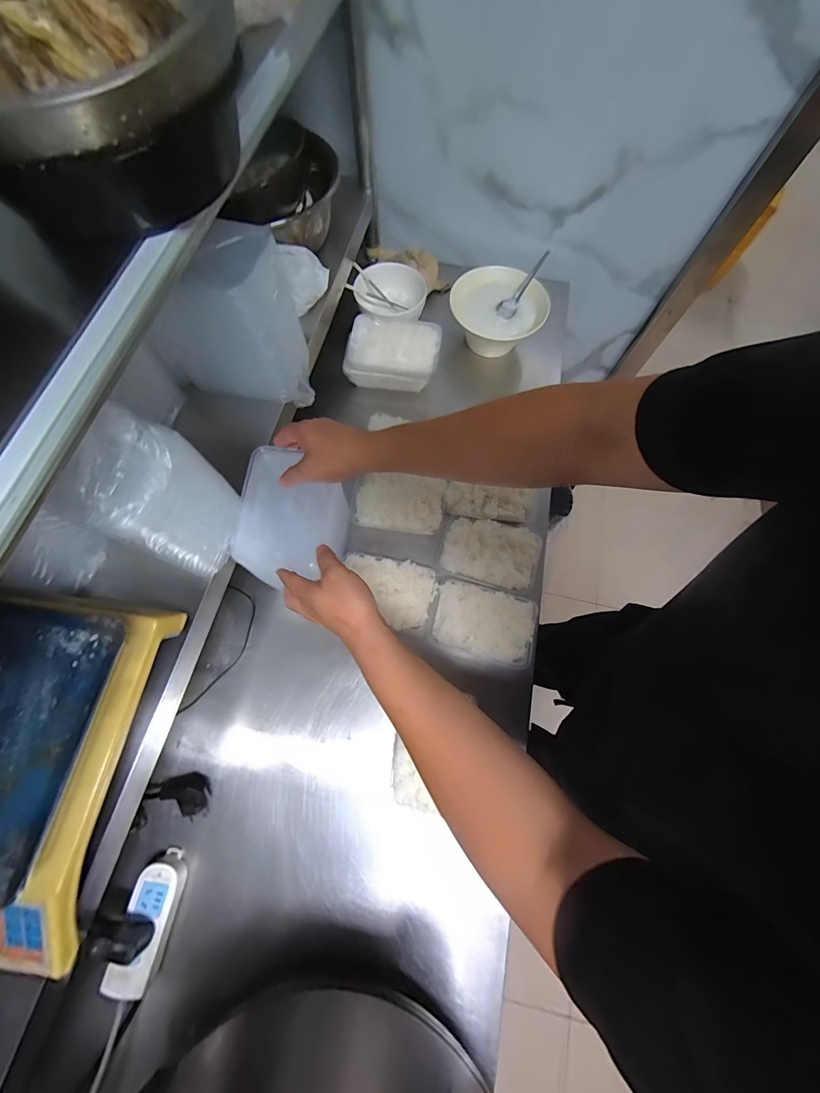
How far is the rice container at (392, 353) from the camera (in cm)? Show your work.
Endpoints: (345, 347), (438, 359)
Actual size ≈ 18.6 cm
Size in pixels = sqrt((438 - 345)^2 + (359 - 347)^2) = 94 px
Focal length ≈ 370 px
Distance from the camera = focal length * actual size / size in pixels = 370 * 18.6 / 94 = 73.2 cm
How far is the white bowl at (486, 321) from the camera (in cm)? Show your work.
Endpoints: (449, 305), (551, 305)
Actual size ≈ 21.6 cm
Size in pixels = 551 - 449 = 102 px
Distance from the camera = focal length * actual size / size in pixels = 370 * 21.6 / 102 = 78.4 cm
